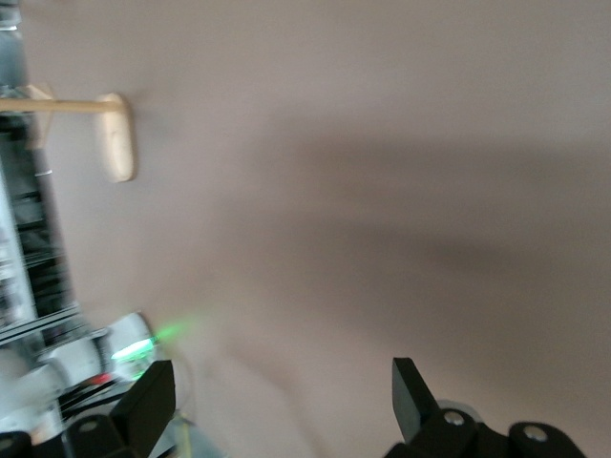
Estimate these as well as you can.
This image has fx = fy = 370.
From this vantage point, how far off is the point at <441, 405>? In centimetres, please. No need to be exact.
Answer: approximately 48cm
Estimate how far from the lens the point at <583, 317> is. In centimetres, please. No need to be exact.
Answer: approximately 35cm
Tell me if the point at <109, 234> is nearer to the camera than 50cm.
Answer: no
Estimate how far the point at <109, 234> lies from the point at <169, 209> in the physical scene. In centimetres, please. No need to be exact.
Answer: approximately 45cm
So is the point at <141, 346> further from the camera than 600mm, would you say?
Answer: yes
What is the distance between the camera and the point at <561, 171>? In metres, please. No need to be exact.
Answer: approximately 0.34m
